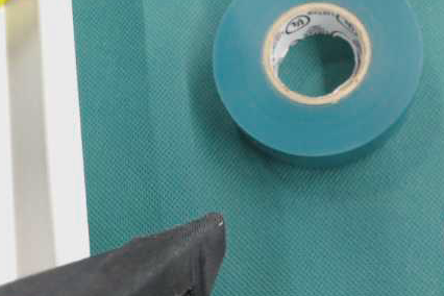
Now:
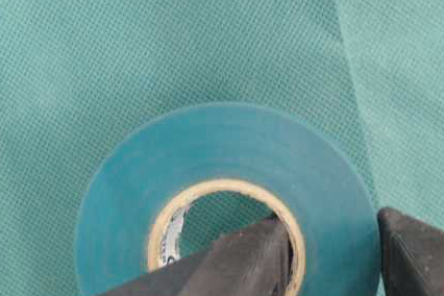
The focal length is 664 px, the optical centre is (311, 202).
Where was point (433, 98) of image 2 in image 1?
out of view
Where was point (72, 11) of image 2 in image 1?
out of view
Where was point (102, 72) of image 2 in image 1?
out of view
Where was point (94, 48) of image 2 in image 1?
out of view
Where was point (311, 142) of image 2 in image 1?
out of view
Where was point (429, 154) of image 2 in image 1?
out of view
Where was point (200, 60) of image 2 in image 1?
out of view
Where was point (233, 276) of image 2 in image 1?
on the gripper
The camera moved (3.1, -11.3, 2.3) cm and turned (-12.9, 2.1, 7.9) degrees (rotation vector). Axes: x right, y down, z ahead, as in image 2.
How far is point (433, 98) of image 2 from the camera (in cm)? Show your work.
Match in image 1: out of view, so can't triangulate
Estimated depth ≈ 20.0 cm
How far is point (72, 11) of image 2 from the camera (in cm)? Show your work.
Match in image 1: out of view, so can't triangulate
Estimated depth ≈ 20.4 cm
